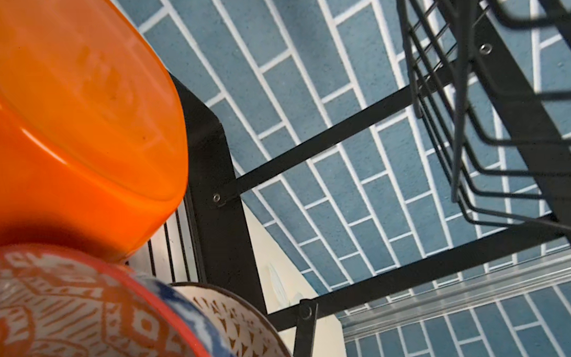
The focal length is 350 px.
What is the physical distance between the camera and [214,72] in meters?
0.386

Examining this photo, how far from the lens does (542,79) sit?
416 millimetres

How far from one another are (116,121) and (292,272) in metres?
0.424

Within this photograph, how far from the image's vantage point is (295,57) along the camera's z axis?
1.259ft

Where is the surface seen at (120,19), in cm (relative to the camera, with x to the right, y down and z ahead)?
(-6.3, -5.5, 14.0)

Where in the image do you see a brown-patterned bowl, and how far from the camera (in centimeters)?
(258, 338), 13.1 centimeters

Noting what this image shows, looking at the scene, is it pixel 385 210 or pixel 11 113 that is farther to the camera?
pixel 385 210

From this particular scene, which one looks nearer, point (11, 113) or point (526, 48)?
point (11, 113)

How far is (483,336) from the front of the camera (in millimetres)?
575

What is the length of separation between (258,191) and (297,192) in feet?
0.170

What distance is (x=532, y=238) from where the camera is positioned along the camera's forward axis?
0.601 ft

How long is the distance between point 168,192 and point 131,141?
0.066ft

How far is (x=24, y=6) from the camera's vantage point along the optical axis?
9.8cm

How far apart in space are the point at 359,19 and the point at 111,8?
27.8 cm

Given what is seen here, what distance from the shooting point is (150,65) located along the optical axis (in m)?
0.146

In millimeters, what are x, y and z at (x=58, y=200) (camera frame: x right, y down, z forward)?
(-63, 6, 92)

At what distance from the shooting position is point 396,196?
502 mm

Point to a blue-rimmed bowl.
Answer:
[209, 327]

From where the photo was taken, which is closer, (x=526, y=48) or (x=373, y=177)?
(x=526, y=48)
